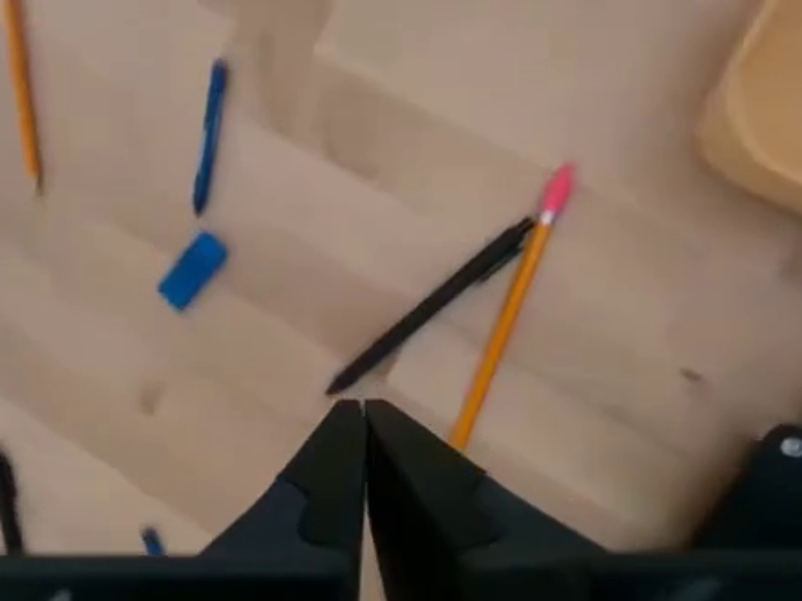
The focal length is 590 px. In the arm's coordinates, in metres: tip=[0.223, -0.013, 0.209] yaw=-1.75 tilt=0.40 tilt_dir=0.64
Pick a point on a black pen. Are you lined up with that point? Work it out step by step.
Black pen: at (503, 249)
Where the gripper would land: (455, 325)
Gap right in the picture ≈ 0.024 m
Gap up in the picture ≈ 0.041 m
Picture right, in the arm's axes = (cos(yaw), sin(yaw)) = (cos(-1.75), sin(-1.75)) = (-0.178, -0.984)
Picture up, in the arm's axes = (-sin(yaw), cos(yaw)) = (0.984, -0.178)
Move = gap right * picture right + gap up * picture up = 0.024 * (-0.178, -0.984) + 0.041 * (0.984, -0.178) = (0.036, -0.031) m
Target = tip + move = (0.223, -0.013) + (0.036, -0.031) = (0.259, -0.044) m
Distance to move = sqrt(0.036^2 + (-0.031)^2) = 0.048 m
Lined up (within 0.02 m)? 0.048 >= 0.02, so no
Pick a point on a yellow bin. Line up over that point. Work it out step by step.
Yellow bin: at (799, 126)
Where the gripper would land: (455, 325)
Gap right in the picture ≈ 0.151 m
Gap up in the picture ≈ 0.096 m
Picture right, in the arm's axes = (cos(yaw), sin(yaw)) = (cos(-1.75), sin(-1.75)) = (-0.178, -0.984)
Picture up, in the arm's axes = (-sin(yaw), cos(yaw)) = (0.984, -0.178)
Move = gap right * picture right + gap up * picture up = 0.151 * (-0.178, -0.984) + 0.096 * (0.984, -0.178) = (0.068, -0.166) m
Target = tip + move = (0.223, -0.013) + (0.068, -0.166) = (0.291, -0.179) m
Distance to move = sqrt(0.068^2 + (-0.166)^2) = 0.179 m
Lined up before the move (within 0.02 m)? 0.179 >= 0.02, so no
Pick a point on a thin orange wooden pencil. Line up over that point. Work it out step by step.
Thin orange wooden pencil: at (28, 130)
Where the gripper would land: (455, 325)
Gap right in the picture ≈ -0.263 m
Gap up in the picture ≈ 0.117 m
Picture right, in the arm's axes = (cos(yaw), sin(yaw)) = (cos(-1.75), sin(-1.75)) = (-0.178, -0.984)
Picture up, in the arm's axes = (-sin(yaw), cos(yaw)) = (0.984, -0.178)
Move = gap right * picture right + gap up * picture up = -0.263 * (-0.178, -0.984) + 0.117 * (0.984, -0.178) = (0.162, 0.238) m
Target = tip + move = (0.223, -0.013) + (0.162, 0.238) = (0.385, 0.225) m
Distance to move = sqrt(0.162^2 + 0.238^2) = 0.288 m
Lined up before the move (within 0.02 m)? 0.288 >= 0.02, so no
